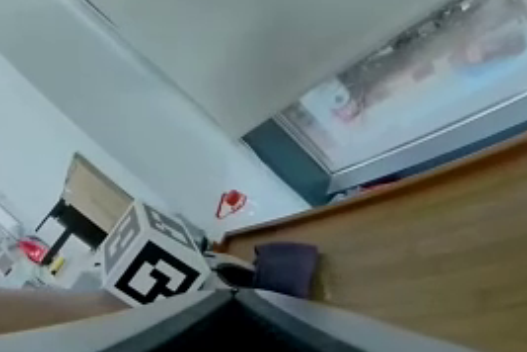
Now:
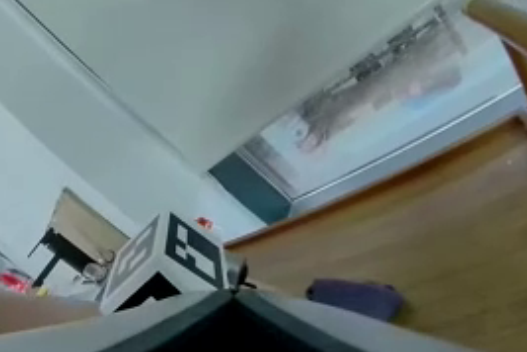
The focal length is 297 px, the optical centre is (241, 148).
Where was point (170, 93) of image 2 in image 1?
[201, 44]
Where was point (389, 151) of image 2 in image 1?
[449, 123]
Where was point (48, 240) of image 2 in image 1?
[58, 212]
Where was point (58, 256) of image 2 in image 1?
[69, 230]
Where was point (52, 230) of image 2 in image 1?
[63, 201]
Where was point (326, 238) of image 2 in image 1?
[410, 225]
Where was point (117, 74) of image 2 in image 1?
[138, 22]
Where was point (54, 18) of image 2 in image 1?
out of view
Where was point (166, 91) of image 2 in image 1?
[197, 41]
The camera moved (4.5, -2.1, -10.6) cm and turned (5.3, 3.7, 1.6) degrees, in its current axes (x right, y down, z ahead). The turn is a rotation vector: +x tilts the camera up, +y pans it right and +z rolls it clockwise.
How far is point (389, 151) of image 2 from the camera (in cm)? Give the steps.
Match in image 1: (449, 123)
Lens distortion: too large to triangulate
Estimated depth ≈ 76.3 cm
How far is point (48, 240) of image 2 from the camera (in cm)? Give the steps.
Match in image 1: (58, 212)
Lens distortion: too large to triangulate
Estimated depth ≈ 72.2 cm
